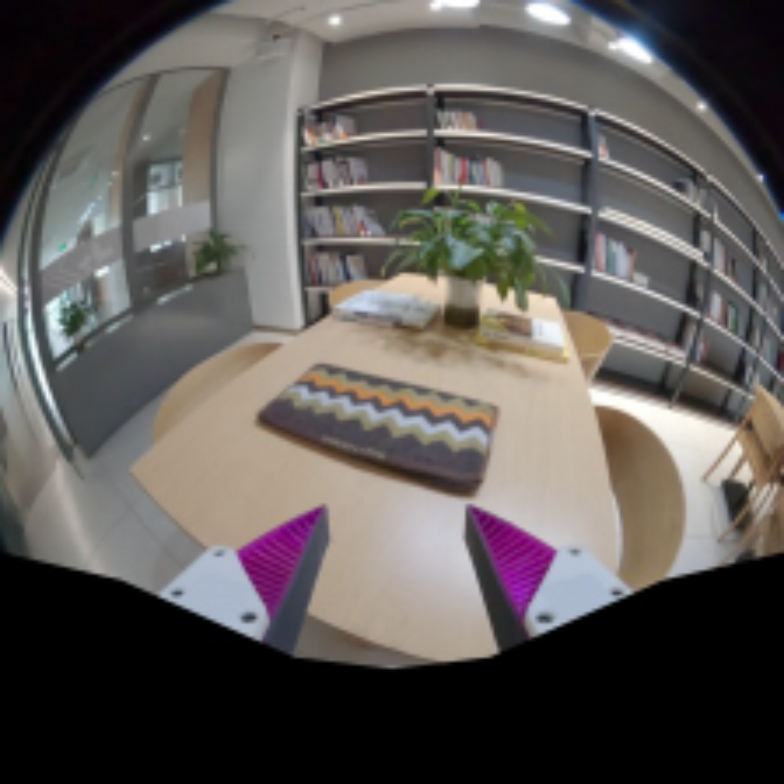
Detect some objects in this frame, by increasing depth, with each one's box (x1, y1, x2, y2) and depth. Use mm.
1. zigzag patterned mat: [259, 364, 497, 490], 394 mm
2. book: [476, 308, 570, 364], 637 mm
3. wooden chair: [154, 343, 280, 441], 638 mm
4. book: [336, 290, 441, 329], 792 mm
5. wooden chair: [564, 312, 612, 385], 944 mm
6. wooden chair: [329, 280, 382, 308], 1137 mm
7. green potted plant: [196, 231, 245, 276], 2065 mm

